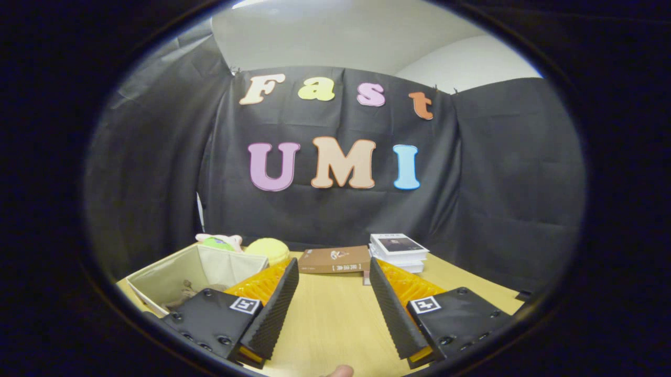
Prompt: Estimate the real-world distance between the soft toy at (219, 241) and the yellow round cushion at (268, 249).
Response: 0.193 meters.

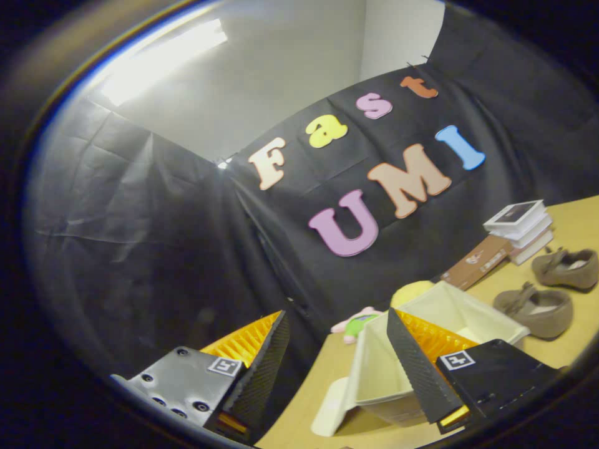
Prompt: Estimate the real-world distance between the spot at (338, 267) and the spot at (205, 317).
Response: 0.714 meters.

